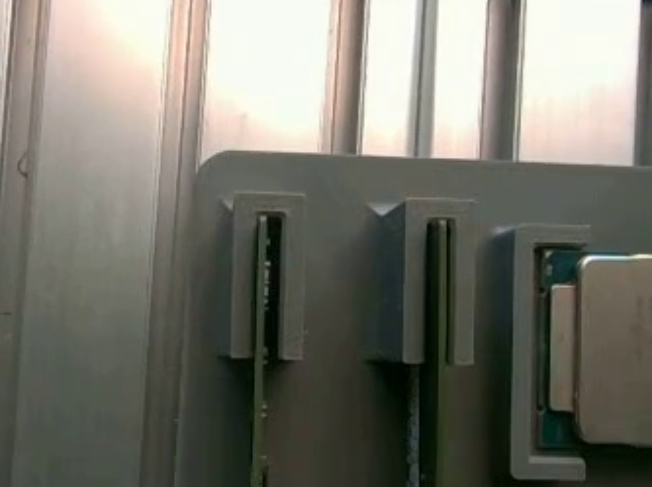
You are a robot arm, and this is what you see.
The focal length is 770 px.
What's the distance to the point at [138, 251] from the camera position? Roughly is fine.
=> 19 cm
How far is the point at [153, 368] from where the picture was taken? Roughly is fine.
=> 18 cm
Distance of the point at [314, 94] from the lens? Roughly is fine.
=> 20 cm
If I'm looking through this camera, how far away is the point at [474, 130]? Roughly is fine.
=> 21 cm
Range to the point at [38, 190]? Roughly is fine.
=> 18 cm
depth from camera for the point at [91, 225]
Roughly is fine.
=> 19 cm
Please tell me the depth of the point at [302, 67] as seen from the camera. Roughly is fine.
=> 20 cm
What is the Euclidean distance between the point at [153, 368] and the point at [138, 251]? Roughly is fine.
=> 3 cm
